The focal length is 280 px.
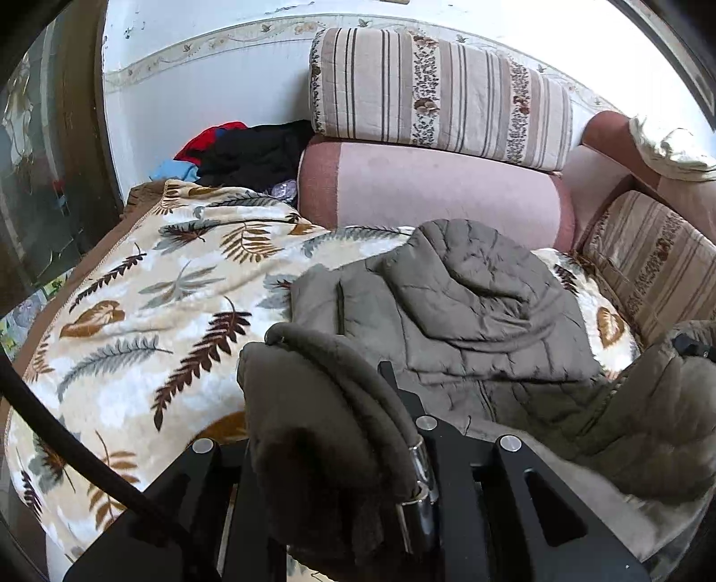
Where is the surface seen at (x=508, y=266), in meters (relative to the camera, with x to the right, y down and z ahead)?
(0.230, -0.050, 0.371)

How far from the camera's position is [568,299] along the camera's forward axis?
356mm

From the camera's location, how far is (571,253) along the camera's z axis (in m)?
0.660

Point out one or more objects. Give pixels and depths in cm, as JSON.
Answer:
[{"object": "striped cushion", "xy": [439, 94], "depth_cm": 50.6}, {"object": "olive-grey quilted hooded jacket", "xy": [483, 309], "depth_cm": 31.7}, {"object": "pink bolster", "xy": [430, 193], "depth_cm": 60.1}, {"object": "leaf-patterned blanket", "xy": [148, 287], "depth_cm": 42.2}]

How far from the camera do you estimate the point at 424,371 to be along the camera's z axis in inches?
11.58

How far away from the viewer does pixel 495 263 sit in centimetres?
36.7

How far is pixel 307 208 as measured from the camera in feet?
2.135

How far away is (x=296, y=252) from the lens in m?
0.511

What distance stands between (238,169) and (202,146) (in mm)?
209

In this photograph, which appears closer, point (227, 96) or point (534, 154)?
point (534, 154)

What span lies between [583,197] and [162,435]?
3.728 ft

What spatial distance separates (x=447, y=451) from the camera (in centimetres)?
6.8

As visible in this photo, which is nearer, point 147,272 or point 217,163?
point 147,272

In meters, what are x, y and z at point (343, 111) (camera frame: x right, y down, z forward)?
(-0.030, -0.434, 0.531)

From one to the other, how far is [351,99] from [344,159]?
0.504 feet

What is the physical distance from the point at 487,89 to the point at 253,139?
0.657 m

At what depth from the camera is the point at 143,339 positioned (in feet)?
1.100

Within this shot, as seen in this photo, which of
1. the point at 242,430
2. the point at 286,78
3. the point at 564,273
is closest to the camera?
the point at 242,430
